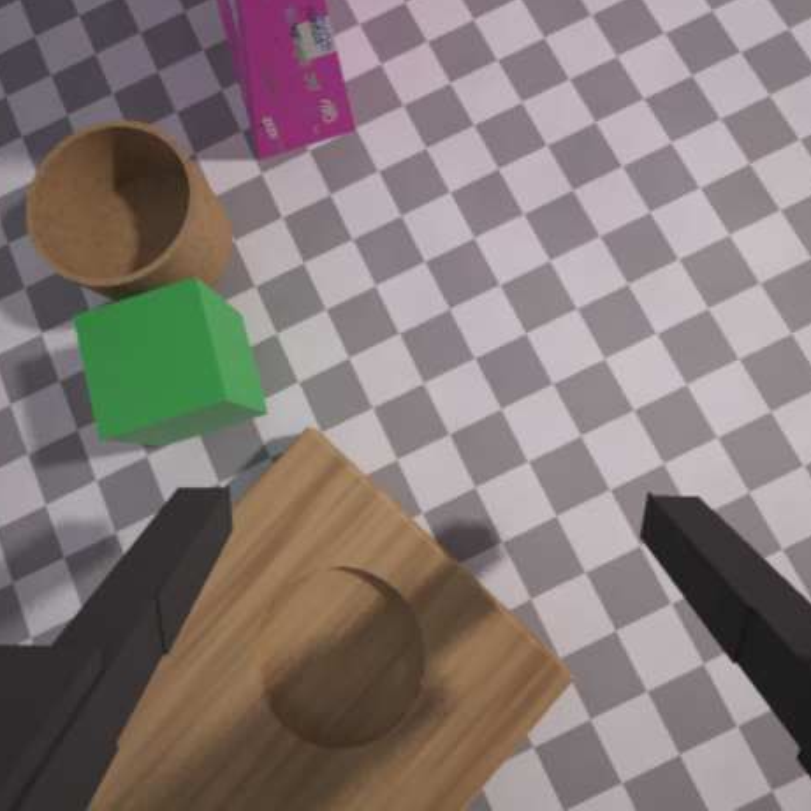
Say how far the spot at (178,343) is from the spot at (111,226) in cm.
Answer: 6.7 centimeters
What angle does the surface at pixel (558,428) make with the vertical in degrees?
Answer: 90 deg
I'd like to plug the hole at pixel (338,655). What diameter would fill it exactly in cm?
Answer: 4.6 centimeters
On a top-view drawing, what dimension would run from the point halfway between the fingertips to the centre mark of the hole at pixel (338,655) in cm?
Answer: 4.8 centimeters
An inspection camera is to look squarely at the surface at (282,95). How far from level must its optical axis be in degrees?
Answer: 0 deg
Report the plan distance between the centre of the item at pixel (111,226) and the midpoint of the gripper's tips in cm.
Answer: 12.4 centimeters
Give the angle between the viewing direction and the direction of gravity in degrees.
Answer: 7 deg
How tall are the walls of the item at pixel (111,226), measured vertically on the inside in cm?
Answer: 2.4 centimeters
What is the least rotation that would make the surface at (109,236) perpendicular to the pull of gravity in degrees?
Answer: 0 deg
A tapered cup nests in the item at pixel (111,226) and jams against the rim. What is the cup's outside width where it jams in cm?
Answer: 4.6 centimeters
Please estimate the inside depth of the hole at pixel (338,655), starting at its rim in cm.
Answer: 0.5 centimeters
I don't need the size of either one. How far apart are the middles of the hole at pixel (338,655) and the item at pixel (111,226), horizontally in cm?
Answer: 13.9 centimeters
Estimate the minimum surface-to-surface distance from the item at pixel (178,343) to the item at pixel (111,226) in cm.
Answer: 0.6 centimeters
